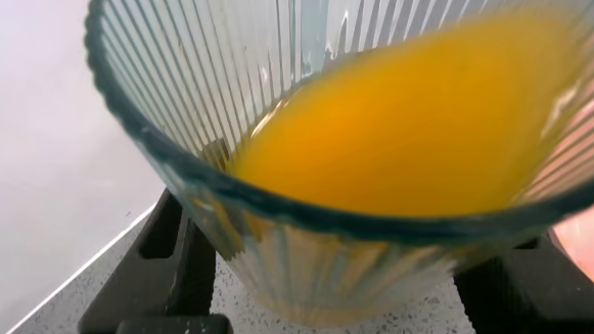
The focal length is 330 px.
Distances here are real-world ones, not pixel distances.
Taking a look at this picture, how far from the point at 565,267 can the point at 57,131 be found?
33.7cm

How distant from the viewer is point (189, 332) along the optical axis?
6.2cm

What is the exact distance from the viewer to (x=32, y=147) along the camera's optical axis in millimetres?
274

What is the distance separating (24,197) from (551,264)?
0.371 m

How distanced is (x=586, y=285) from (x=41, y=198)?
1.226 ft

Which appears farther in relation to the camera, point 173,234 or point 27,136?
point 27,136

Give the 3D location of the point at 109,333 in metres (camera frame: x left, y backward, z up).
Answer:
(0.036, -0.064, -0.032)

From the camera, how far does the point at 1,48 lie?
232 mm

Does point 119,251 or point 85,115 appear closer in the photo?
point 85,115

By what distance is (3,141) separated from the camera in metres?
0.262

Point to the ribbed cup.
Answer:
(284, 256)

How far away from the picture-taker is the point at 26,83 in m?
0.249

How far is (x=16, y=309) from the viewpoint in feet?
1.139

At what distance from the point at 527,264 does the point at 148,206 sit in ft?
1.188

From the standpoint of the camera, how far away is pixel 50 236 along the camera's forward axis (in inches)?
12.72

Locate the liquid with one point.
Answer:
[417, 134]

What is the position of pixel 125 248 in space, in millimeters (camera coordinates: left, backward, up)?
(184, -353, -87)

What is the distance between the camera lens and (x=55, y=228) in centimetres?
32.1

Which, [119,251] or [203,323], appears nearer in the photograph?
[203,323]
